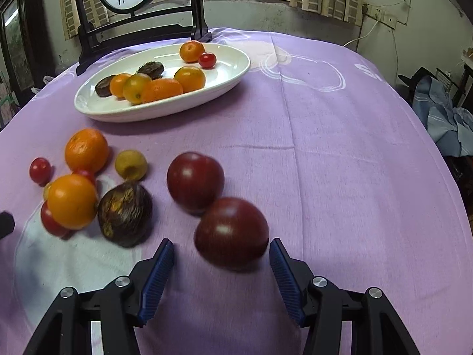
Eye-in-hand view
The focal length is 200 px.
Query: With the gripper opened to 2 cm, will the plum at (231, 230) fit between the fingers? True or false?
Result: false
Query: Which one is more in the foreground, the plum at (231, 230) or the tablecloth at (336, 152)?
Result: the plum
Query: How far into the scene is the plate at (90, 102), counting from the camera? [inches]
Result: around 8.8 in
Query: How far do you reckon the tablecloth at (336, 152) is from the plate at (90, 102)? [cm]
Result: around 31.6 cm
